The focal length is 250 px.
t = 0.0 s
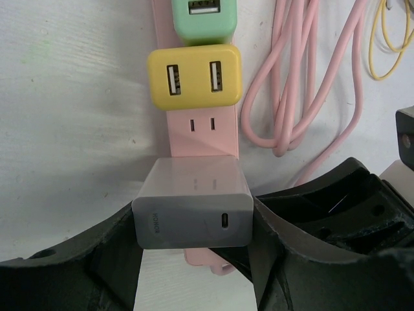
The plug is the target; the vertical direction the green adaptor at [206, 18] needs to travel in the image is down.
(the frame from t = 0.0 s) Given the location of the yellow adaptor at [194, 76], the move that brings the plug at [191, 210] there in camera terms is 0.000m to the right, 0.063m up and 0.012m forward.
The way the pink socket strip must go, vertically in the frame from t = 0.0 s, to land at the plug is down.
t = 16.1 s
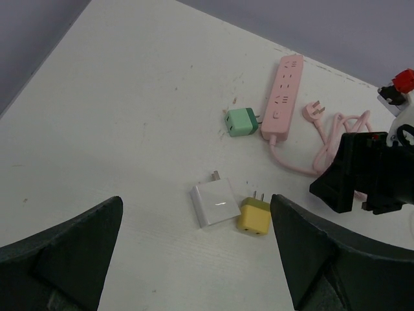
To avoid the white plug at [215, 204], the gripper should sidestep left.
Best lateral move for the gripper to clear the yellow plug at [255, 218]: left.
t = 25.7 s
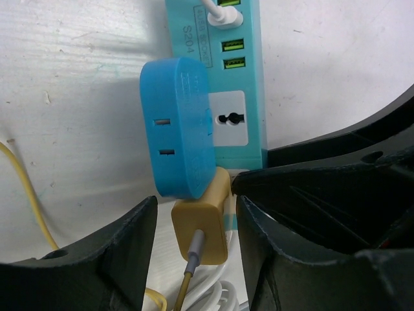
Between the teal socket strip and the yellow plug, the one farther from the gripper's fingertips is the teal socket strip.
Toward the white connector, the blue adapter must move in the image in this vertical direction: up.
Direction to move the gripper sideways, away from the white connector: left.
